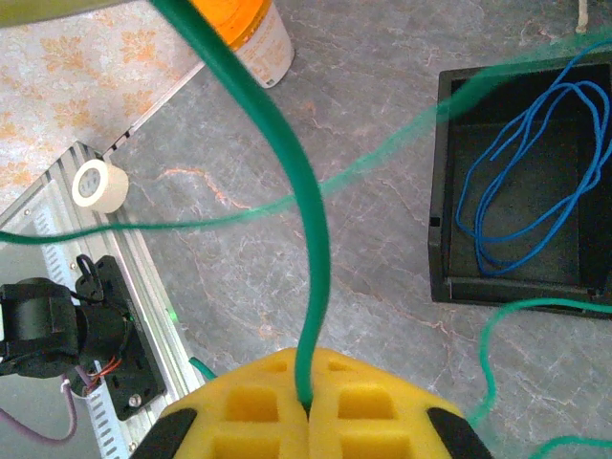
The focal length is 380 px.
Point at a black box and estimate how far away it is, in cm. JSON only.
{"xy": [443, 191], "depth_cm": 27.5}
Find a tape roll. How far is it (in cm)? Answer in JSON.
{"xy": [100, 185], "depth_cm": 48.7}
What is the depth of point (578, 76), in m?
0.263
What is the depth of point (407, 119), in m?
0.383
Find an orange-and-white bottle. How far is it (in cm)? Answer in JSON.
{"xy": [251, 33], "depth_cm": 36.9}
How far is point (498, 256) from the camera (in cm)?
32.1
